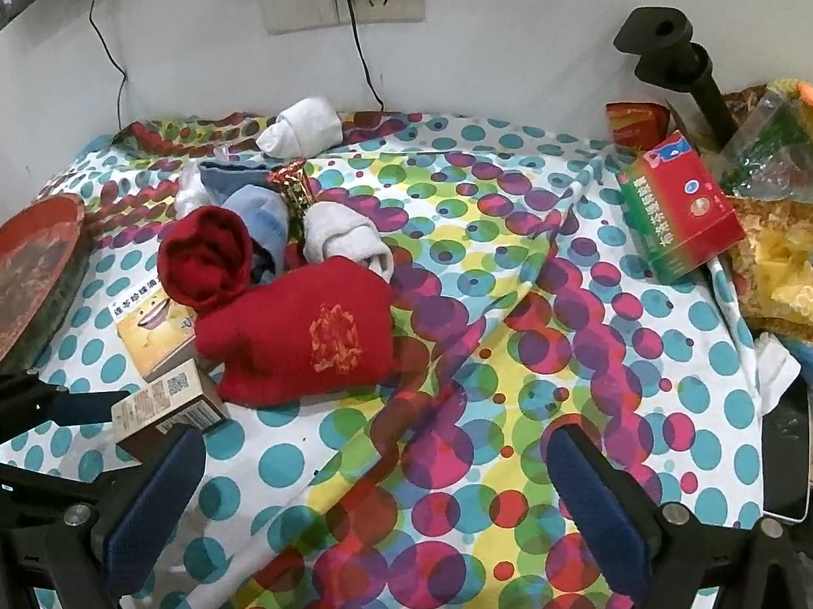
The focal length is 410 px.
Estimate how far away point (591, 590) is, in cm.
13.0
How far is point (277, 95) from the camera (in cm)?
42.2
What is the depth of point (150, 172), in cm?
39.2
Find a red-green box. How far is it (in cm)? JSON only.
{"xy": [683, 220], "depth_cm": 20.6}
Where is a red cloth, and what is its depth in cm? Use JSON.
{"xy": [312, 330], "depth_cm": 19.0}
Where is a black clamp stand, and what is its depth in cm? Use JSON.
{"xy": [658, 30], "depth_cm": 20.1}
